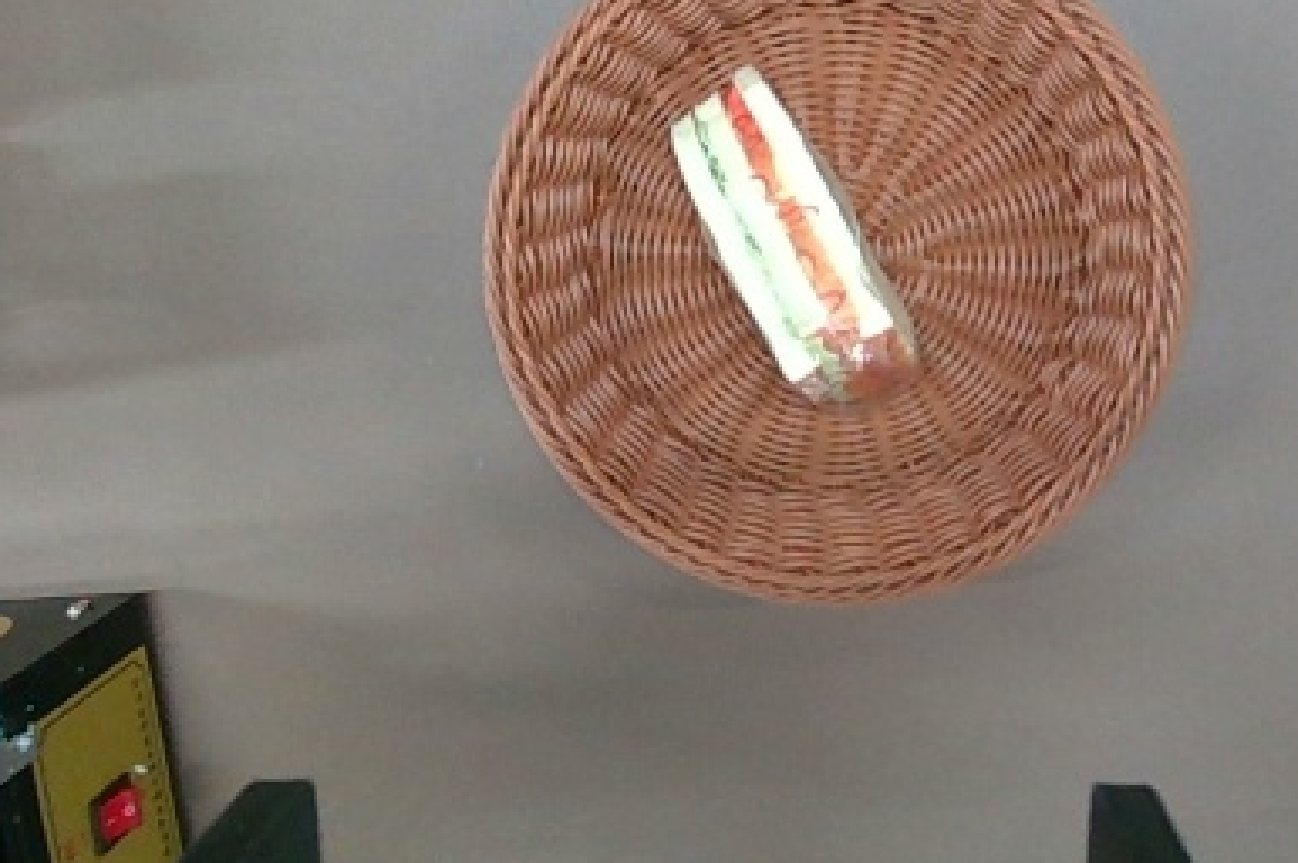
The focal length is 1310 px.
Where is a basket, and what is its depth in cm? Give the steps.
Position in the image: (601, 436)
Opposite edges: (586, 502), (1087, 1)
Span in the image = √((1087 − 586)² + (502 − 1)²) = 709 px
Physical span ≈ 29.3 cm
Depth = focal length × physical span / span in the image = 1310 × 29.3 / 709 = 54.1 cm
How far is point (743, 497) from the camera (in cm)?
59.6
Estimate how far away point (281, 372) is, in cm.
61.1
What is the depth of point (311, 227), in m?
0.599
